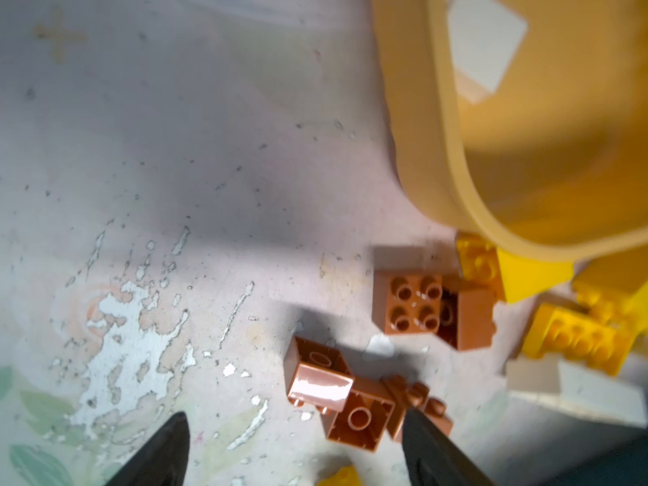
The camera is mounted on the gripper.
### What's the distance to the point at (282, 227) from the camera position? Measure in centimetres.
15.3 cm

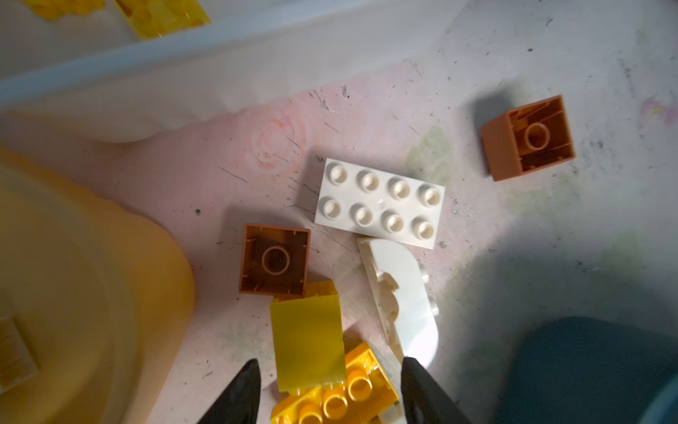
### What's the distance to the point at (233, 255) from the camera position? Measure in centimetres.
13.4 cm

